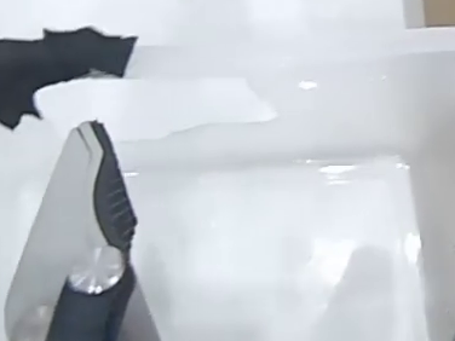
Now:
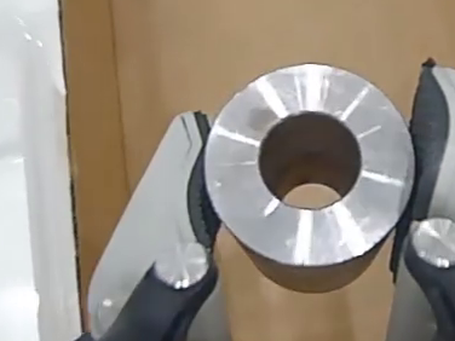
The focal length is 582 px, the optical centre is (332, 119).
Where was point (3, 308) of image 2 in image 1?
[327, 312]
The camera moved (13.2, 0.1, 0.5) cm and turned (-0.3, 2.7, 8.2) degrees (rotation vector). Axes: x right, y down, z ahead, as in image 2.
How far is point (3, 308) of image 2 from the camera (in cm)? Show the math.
In image 1: (327, 312)
Lens distortion: small
Without the rotation = (327, 312) rotated by (0.3, -2.7, -8.2) degrees = (327, 309)
Disparity in x = 327 - 3 = 324 px
Pixels from centre = 327 - 332 = -5 px
Depth = (focal length × move right - pixels from centre × move ahead) / disparity = (582 × 13.2 - (-5) × 0.5) / 324 = (7682.4 - (-2.5)) / 324 = 7684.9 / 324 = 23.7 cm
